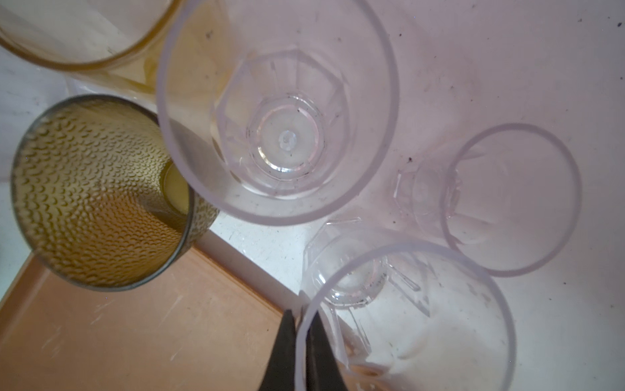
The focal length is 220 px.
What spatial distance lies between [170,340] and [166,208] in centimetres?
9.6

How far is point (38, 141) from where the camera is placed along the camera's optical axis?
82 millimetres

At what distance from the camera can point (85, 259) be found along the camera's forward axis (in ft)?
0.306

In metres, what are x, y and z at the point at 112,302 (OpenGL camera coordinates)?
(-0.152, -0.076, -0.160)

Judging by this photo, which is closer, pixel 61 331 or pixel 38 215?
pixel 38 215

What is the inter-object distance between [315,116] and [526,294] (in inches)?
8.21

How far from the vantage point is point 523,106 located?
0.575 feet

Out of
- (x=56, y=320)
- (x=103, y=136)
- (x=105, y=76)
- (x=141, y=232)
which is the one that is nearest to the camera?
(x=105, y=76)

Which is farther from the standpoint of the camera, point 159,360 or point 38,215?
point 159,360

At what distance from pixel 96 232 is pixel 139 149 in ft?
0.160

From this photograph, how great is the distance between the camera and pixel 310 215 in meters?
0.081

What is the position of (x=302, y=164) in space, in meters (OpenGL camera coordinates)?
(-0.008, 0.021, -0.161)

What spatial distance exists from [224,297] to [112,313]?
8.6 cm

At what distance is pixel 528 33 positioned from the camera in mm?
171

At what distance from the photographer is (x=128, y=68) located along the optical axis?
0.074m

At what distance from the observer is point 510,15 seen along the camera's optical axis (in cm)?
16.9

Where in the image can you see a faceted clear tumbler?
(406, 323)

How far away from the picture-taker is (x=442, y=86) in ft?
0.556
